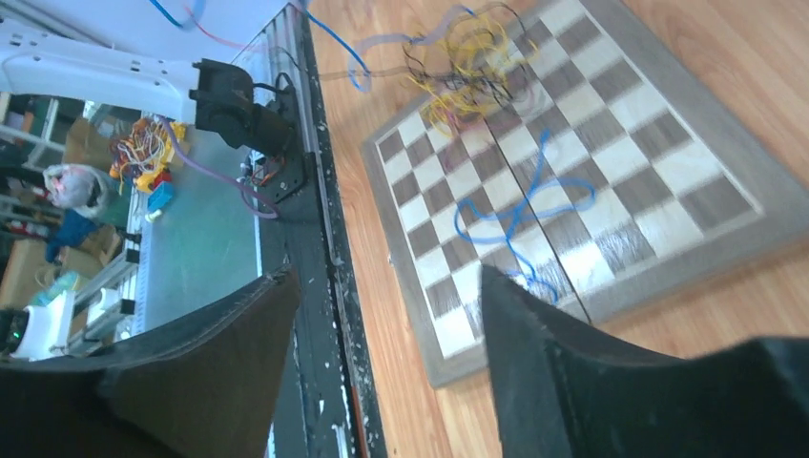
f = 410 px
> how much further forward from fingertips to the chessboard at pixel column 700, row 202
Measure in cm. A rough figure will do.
Approximately 10 cm.
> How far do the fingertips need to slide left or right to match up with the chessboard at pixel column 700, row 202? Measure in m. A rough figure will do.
Looks like 0.20 m right.
